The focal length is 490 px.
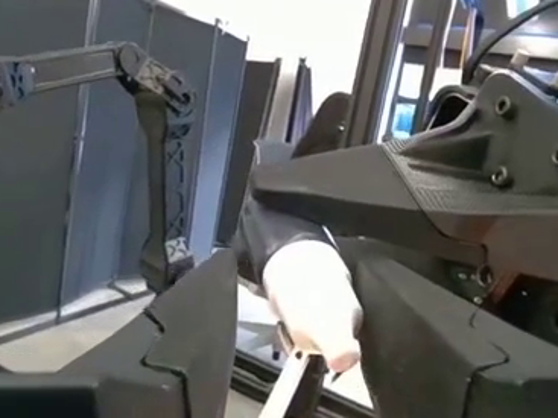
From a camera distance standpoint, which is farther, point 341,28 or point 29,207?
point 341,28

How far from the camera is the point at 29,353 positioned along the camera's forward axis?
2.314 metres

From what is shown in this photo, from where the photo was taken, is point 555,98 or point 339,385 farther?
point 339,385

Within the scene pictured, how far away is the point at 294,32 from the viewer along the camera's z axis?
11.257 ft

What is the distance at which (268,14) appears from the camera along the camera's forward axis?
10.985 feet

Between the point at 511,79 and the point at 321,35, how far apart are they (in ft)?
11.561

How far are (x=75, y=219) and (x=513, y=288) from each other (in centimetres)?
268.5

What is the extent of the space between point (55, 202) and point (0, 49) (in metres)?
0.783

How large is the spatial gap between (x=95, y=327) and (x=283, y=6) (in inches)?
93.99

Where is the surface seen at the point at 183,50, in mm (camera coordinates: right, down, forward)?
(-584, -960, 2939)

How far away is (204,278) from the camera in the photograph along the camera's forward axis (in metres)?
0.088

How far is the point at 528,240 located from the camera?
0.372 feet

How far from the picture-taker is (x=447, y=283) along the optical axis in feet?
0.514

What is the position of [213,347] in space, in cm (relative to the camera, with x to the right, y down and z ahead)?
(-1.0, 2.1, 7.6)

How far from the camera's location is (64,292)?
8.661 ft

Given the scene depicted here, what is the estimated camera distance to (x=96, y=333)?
2.632 metres

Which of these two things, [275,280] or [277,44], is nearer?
[275,280]

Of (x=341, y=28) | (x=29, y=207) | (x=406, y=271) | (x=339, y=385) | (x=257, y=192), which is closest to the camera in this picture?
(x=406, y=271)

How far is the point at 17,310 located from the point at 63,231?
439 millimetres

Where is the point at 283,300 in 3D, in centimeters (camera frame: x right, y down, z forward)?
(0.1, 1.9, 10.5)

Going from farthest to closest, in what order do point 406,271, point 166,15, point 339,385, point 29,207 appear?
1. point 166,15
2. point 29,207
3. point 339,385
4. point 406,271

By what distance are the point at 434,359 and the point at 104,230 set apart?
291.9 centimetres

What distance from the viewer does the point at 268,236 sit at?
11.5cm
